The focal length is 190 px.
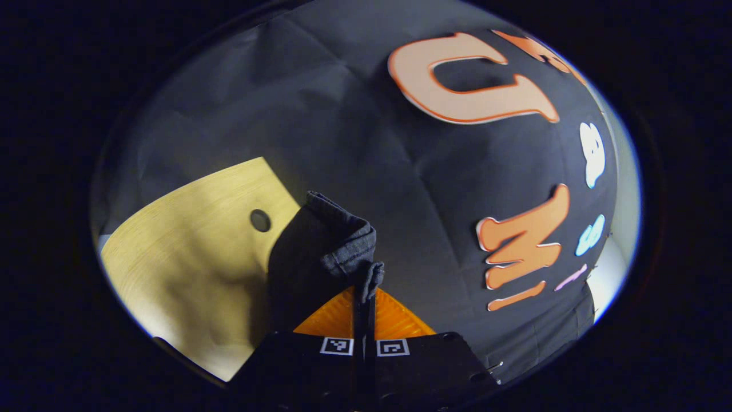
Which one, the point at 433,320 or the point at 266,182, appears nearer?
the point at 266,182

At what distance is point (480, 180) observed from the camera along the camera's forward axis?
0.341 metres

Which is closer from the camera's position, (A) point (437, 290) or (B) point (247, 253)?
(B) point (247, 253)

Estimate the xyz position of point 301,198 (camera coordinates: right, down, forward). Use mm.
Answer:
(-199, -40, 540)

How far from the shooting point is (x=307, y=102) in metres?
0.373

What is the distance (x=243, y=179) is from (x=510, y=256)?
0.782m

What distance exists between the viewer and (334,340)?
62mm

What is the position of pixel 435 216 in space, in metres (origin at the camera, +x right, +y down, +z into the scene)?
(0.171, 0.019, 0.423)

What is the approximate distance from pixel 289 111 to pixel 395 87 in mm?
278

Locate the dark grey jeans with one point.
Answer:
[321,251]

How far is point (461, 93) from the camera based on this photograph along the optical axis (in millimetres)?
260

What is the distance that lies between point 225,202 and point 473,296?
2.754 ft

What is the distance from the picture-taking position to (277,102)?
0.366 m

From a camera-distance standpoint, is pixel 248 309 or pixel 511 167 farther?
pixel 511 167

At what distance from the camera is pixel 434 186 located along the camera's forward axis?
38.7 cm

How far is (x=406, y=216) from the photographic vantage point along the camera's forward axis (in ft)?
1.486

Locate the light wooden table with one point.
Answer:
[188, 257]

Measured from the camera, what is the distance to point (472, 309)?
57.2 cm

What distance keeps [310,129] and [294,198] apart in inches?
9.80
